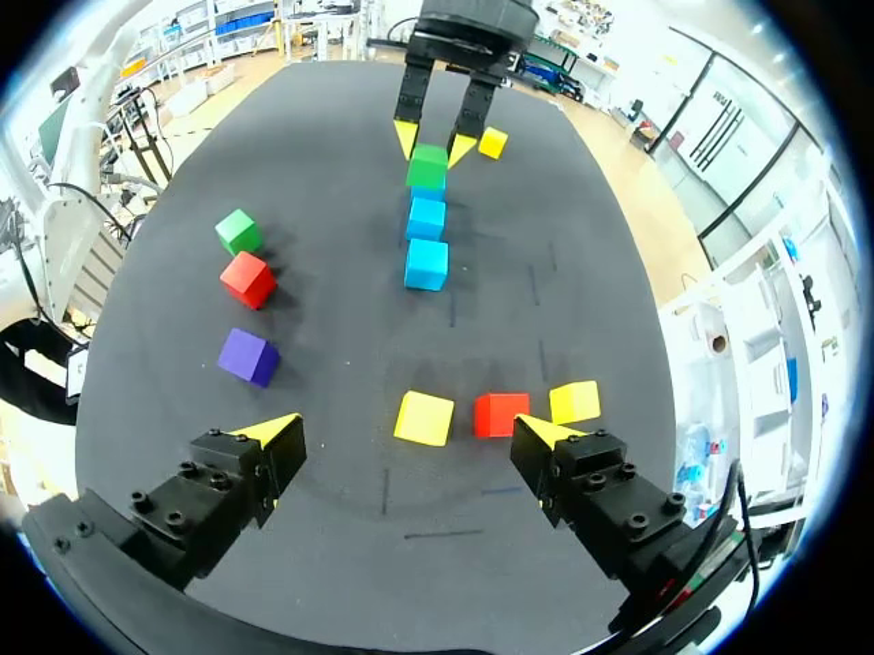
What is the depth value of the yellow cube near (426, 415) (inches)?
About 6.8 in.
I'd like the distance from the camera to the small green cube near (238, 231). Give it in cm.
About 20.2 cm.
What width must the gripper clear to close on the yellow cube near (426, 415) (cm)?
About 3.3 cm.
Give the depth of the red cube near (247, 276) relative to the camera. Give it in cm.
About 18.8 cm.
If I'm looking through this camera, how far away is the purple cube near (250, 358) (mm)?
About 166 mm.
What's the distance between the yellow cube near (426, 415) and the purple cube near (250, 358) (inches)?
About 4.8 in.
